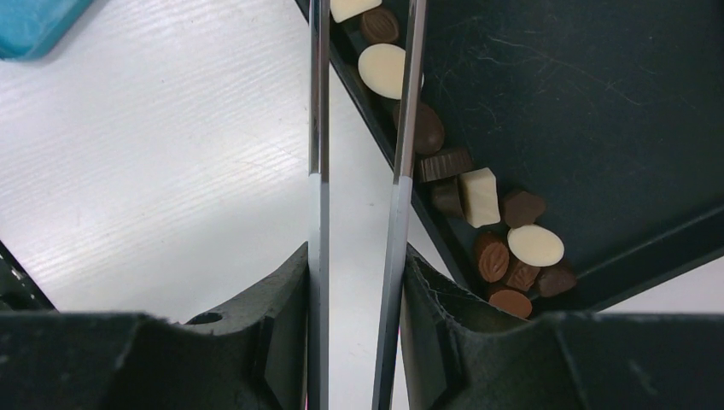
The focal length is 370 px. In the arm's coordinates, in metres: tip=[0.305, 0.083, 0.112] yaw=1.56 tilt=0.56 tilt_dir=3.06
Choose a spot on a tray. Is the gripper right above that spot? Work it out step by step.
Tray: at (574, 87)
Going straight down, the gripper lands at: (350, 181)
Gap right in the picture ≈ 0.140 m
Gap up in the picture ≈ 0.062 m
Picture right, in the arm's axes = (cos(yaw), sin(yaw)) = (cos(1.56), sin(1.56)) = (0.011, 1.000)
Picture up, in the arm's axes = (-sin(yaw), cos(yaw)) = (-1.000, 0.011)
Move = gap right × picture right + gap up × picture up = 0.140 × (0.011, 1.000) + 0.062 × (-1.000, 0.011) = (-0.060, 0.141) m
Goal = tip + move = (0.305, 0.083) + (-0.060, 0.141) = (0.245, 0.224) m
Distance to move = √((-0.060)² + 0.141²) = 0.153 m
Lined up (within 0.02 m)? 0.153 ≥ 0.02, so no
